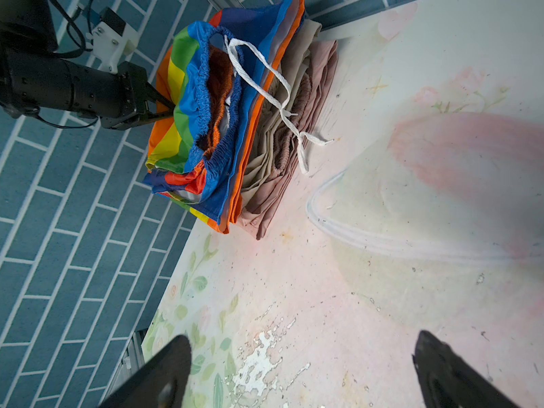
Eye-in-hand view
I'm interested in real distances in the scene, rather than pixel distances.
> How far off is the point at (412,333) from the point at (399,23)? Use a full sentence.
The vector from the point at (399,23) to the point at (412,333) has a length of 35.4 centimetres.
> How far off is the point at (353,266) from the point at (503,116)? Use a full sentence.
The vector from the point at (503,116) to the point at (353,266) has a length of 18.7 centimetres.
> How far off is the point at (487,393) from the point at (283,295)? Use a full sentence.
The vector from the point at (283,295) to the point at (487,393) has a length of 25.2 centimetres.
